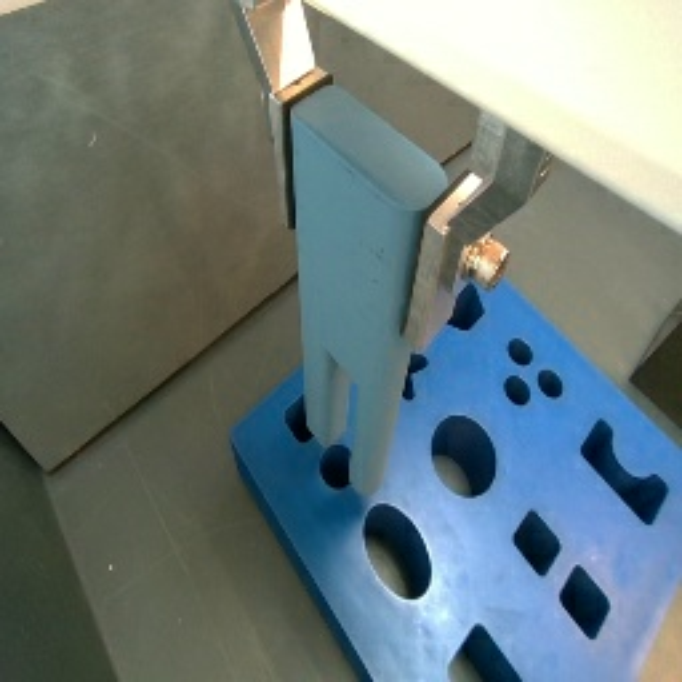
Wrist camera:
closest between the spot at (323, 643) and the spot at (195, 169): The spot at (323, 643).
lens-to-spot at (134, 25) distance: 12 in.
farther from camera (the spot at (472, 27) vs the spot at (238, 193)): The spot at (238, 193).
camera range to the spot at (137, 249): 12 in.
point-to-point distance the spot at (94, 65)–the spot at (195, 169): 3 in.
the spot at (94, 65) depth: 12 in.
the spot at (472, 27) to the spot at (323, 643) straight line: 11 in.
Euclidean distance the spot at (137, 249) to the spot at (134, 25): 5 in.
